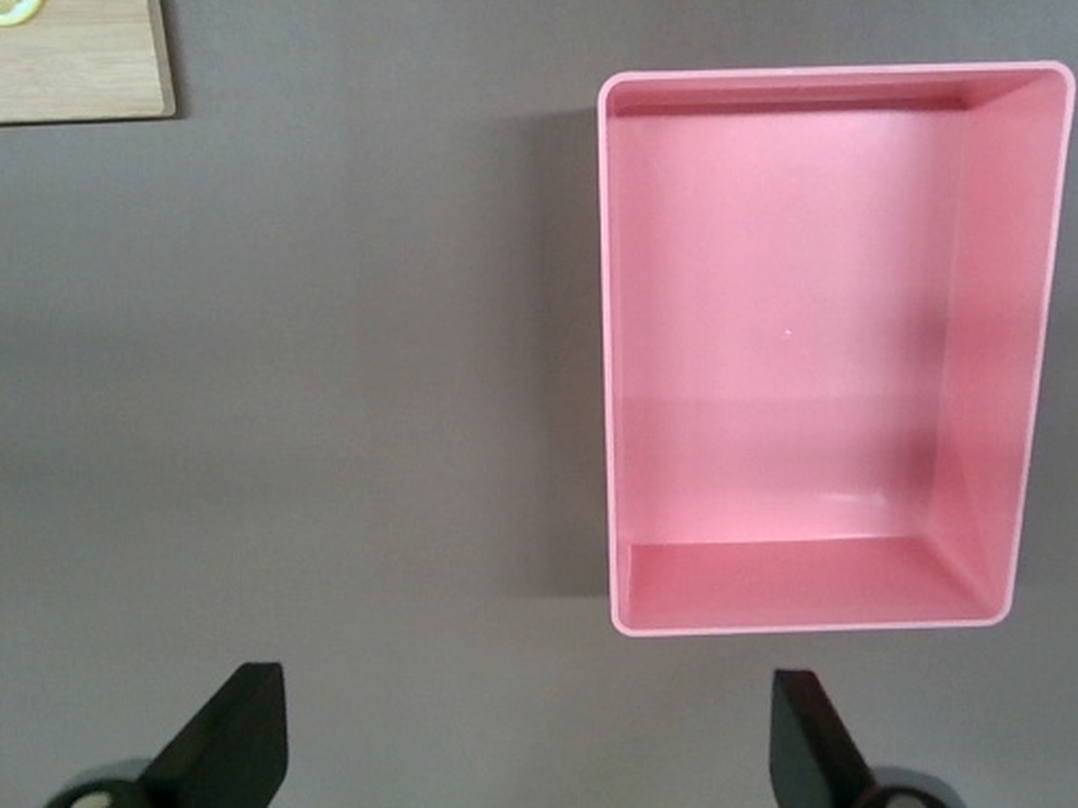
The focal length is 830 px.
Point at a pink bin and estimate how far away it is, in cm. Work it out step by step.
Position in the image: (830, 236)
Opposite edges: (607, 354), (1041, 344)
Size in pixels = sqrt((1041 - 607)^2 + (354 - 344)^2) = 434 px
Real size: about 25.5 cm
Distance from the camera = focal length * real size / size in pixels = 830 * 25.5 / 434 = 48.8 cm
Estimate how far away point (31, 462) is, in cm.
57.6
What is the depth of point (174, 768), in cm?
11.4
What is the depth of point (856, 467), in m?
0.573
